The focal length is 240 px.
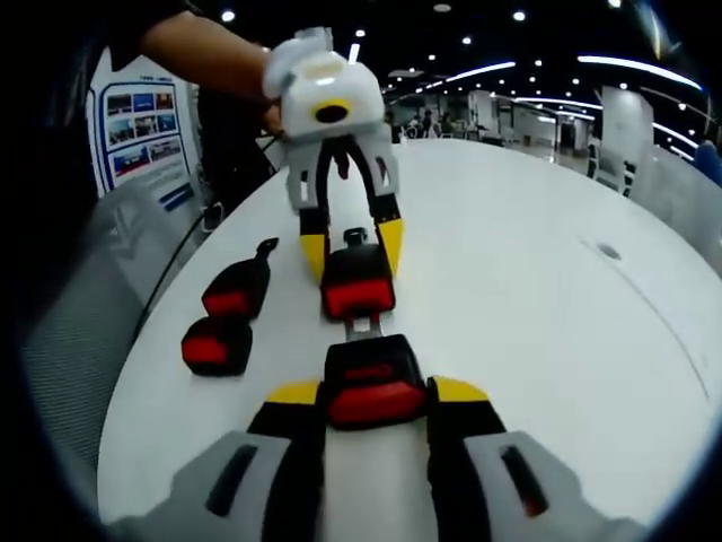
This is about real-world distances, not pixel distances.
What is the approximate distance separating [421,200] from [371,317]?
26.2 cm

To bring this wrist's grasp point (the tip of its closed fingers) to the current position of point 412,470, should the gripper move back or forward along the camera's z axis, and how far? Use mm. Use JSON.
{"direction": "back", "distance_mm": 41}

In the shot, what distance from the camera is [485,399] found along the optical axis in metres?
0.076

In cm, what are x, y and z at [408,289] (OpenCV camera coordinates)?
(3.2, 1.1, 19.4)

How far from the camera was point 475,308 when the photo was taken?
0.543 ft

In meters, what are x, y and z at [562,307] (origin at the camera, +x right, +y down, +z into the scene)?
(0.159, 0.026, 0.148)

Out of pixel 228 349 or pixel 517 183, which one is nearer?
pixel 228 349

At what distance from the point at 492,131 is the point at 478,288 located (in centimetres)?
643.8

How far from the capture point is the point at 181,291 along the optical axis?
0.774ft

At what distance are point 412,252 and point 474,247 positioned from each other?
68mm

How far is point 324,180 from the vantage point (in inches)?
7.62

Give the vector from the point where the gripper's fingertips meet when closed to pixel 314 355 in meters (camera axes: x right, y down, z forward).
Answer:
(-0.041, -0.009, 0.025)

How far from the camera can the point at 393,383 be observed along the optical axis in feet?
0.331

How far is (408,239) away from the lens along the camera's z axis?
10.25 inches

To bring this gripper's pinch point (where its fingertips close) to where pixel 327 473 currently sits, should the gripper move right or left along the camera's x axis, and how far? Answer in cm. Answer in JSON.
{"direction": "left", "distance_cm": 2.5}

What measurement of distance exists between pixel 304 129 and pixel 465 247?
0.625 feet

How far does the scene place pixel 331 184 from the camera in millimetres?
525

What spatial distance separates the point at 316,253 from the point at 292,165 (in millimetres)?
77

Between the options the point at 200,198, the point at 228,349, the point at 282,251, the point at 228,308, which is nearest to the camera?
the point at 228,349

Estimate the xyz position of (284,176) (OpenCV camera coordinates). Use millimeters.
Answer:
(-301, -353, 751)

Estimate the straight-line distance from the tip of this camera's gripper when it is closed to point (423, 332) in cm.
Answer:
5.0

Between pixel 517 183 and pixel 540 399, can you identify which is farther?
pixel 517 183

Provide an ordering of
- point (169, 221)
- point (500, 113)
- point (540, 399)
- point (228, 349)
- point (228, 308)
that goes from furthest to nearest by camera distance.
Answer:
point (500, 113)
point (169, 221)
point (228, 308)
point (228, 349)
point (540, 399)

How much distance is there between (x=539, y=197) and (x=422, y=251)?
0.331 metres

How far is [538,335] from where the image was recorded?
0.439ft

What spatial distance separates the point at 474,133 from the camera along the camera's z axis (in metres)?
4.656

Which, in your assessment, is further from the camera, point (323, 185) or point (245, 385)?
point (323, 185)
